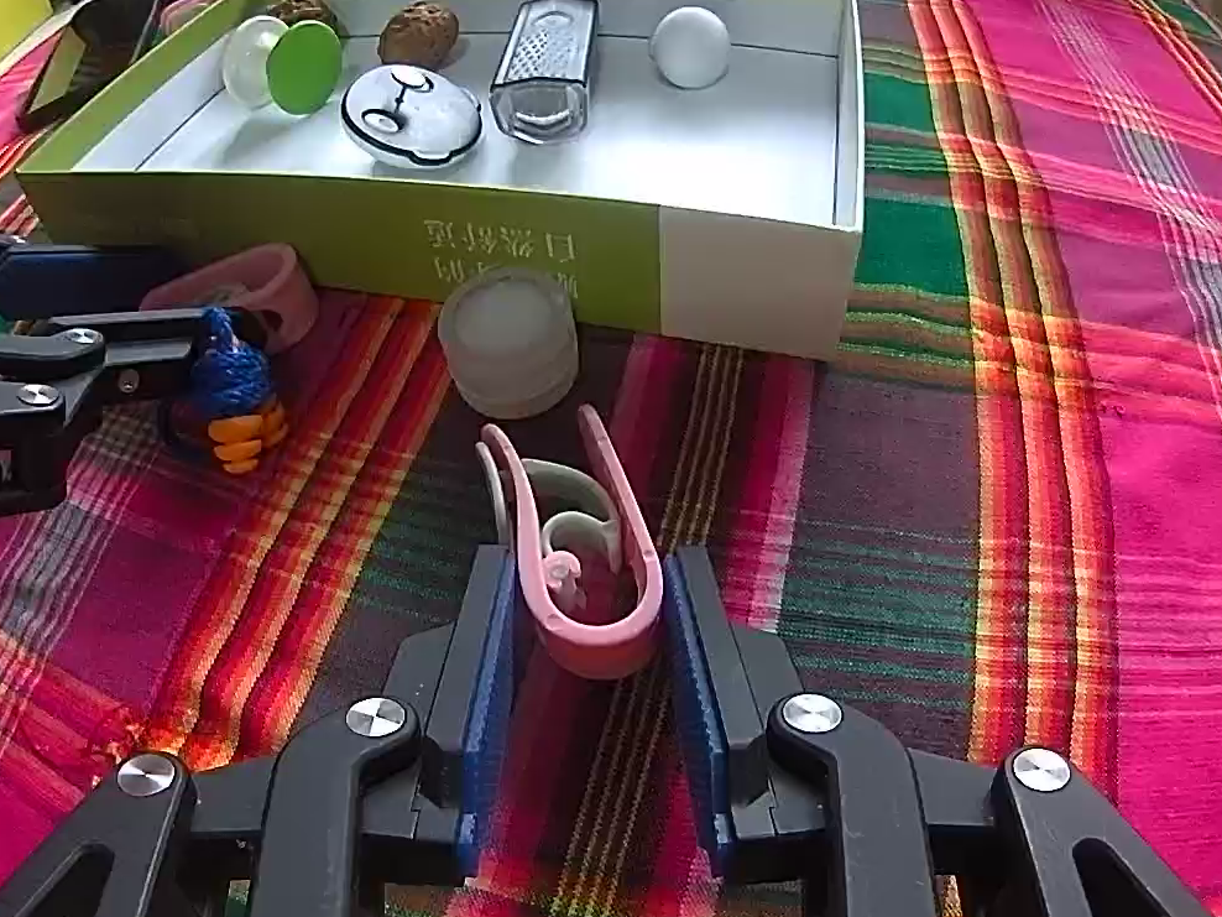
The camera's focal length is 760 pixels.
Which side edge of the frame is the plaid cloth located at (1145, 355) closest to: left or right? Right.
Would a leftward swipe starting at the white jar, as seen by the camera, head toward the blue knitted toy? Yes.
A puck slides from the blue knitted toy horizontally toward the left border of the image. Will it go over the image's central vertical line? No.
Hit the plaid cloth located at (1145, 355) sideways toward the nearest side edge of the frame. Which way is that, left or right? Right.
